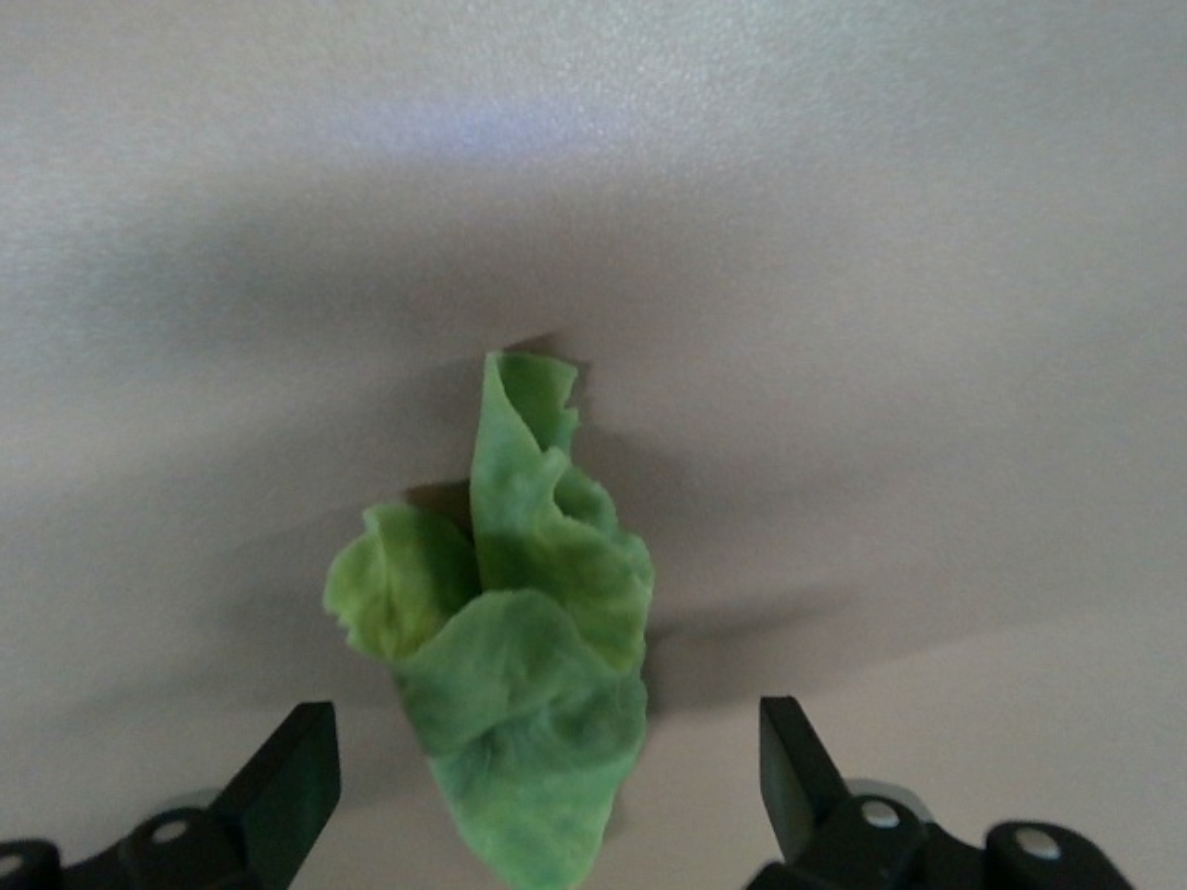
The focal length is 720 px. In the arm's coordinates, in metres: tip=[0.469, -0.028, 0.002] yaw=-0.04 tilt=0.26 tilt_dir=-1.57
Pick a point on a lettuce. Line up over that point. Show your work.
Lettuce: pixel (510, 651)
Where the gripper would land: (550, 709)
Offset right in the image ~ -0.005 m
Offset up in the image ~ 0.032 m
Image right, in the arm's axes = (cos(yaw), sin(yaw)) = (cos(-0.04), sin(-0.04)) = (0.999, -0.040)
Image up, in the arm's axes = (-sin(yaw), cos(yaw)) = (0.040, 0.999)
Move = offset right * image right + offset up * image up = -0.005 * (0.999, -0.040) + 0.032 * (0.040, 0.999) = (-0.004, 0.032) m
Target = tip + move = (0.469, -0.028) + (-0.004, 0.032) = (0.465, 0.004) m
Length of the move = sqrt((-0.004)**2 + 0.032**2) = 0.032 m
Lined up to begin with (within 0.02 m)? 0.032 >= 0.02, so no
